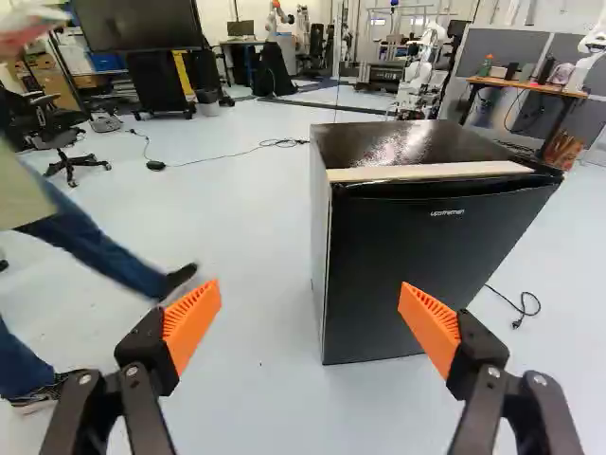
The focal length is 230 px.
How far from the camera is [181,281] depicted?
1.17 m

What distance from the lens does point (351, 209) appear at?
17.14 inches

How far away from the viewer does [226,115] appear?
170.09 inches

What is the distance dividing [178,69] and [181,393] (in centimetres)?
491.9

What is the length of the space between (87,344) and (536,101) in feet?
14.23

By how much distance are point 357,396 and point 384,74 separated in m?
6.02

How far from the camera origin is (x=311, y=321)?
1.05 metres

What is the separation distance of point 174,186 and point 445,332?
2465mm

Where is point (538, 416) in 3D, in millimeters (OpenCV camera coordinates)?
(90, 71, 85)

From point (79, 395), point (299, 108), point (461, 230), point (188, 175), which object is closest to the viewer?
point (79, 395)

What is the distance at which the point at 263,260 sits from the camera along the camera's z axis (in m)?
1.37

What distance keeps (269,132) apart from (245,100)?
2.70 m

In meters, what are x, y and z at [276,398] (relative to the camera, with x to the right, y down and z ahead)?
(-0.127, 0.587, 0.818)

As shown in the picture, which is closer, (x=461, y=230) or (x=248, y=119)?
(x=461, y=230)

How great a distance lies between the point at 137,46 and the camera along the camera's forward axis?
3.10 metres

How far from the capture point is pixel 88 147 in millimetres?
2987

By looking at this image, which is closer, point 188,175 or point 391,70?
point 188,175

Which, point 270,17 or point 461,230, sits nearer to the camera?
point 461,230

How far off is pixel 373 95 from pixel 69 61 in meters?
5.81

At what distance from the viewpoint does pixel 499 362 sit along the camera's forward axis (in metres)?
0.11

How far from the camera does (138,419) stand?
83mm

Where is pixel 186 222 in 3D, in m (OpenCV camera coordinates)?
(-0.935, -0.109, 1.676)

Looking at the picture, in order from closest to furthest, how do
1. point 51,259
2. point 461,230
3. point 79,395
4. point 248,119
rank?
point 79,395
point 461,230
point 51,259
point 248,119
